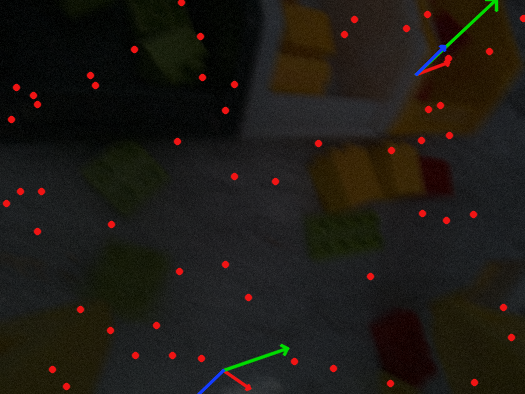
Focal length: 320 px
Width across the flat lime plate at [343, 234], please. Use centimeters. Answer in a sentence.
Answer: Measured across, the flat lime plate at [343, 234] comes to 3.0 cm.
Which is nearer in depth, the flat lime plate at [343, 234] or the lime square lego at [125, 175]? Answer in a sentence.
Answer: Checking the flat lime plate at [343, 234] against the lime square lego at [125, 175], the one with less depth is the lime square lego.
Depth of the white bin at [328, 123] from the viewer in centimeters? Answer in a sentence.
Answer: The camera's distance to the white bin at [328, 123] comes out to 21.4 cm.
